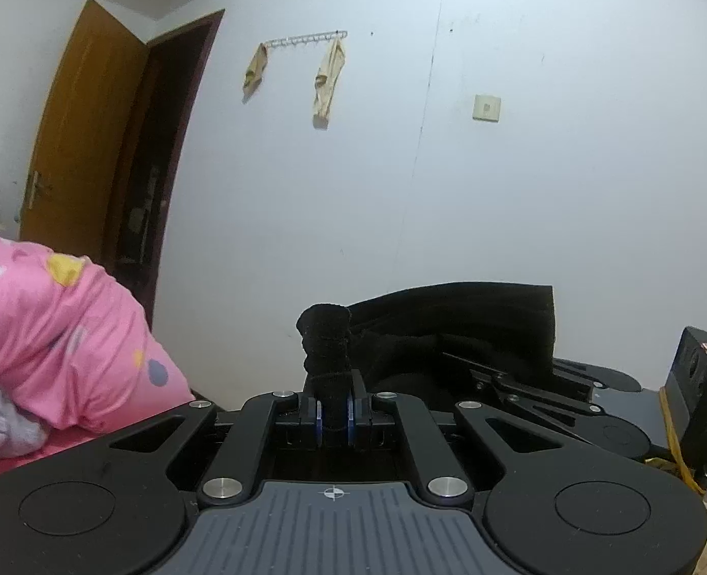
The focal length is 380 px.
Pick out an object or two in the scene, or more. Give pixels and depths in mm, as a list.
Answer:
- pink quilt [29,330]: 403 mm

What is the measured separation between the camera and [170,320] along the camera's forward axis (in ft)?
5.835

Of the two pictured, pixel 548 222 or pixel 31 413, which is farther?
pixel 548 222

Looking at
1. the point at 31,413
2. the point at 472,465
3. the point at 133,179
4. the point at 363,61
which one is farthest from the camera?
the point at 133,179

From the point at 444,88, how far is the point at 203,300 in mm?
1326

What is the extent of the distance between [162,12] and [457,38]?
228.0 cm

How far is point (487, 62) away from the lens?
3.334ft

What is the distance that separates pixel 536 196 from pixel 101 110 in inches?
92.21

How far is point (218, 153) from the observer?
1.587m

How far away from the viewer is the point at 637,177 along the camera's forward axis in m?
0.834

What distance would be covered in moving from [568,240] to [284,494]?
1.098 m

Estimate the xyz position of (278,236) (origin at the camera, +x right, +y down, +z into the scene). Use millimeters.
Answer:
(-282, -194, 1412)

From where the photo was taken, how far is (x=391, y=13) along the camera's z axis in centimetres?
115.5

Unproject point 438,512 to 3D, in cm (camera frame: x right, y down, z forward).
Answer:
(1.5, 3.9, 5.6)

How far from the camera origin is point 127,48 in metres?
1.755

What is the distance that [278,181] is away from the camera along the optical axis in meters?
1.412

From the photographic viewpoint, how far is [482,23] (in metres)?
1.007

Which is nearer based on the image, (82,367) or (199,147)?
(82,367)
